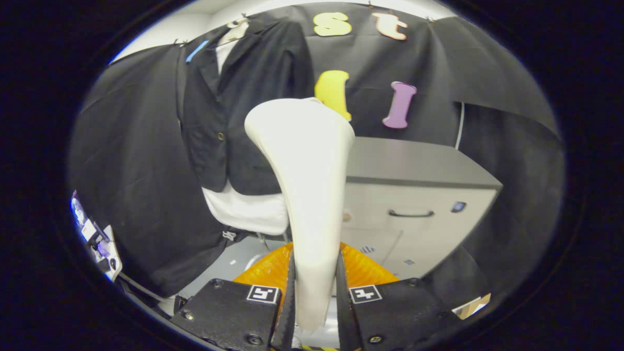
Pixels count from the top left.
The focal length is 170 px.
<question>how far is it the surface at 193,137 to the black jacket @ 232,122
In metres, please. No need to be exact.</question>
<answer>0.17 m</answer>
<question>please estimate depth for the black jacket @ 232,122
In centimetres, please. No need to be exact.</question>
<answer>40 cm</answer>
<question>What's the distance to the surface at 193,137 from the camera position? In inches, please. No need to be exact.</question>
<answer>17 in</answer>
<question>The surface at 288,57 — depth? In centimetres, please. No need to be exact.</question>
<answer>32 cm</answer>
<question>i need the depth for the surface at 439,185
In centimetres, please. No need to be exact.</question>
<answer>28 cm</answer>
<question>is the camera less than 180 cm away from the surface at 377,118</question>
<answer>Yes</answer>
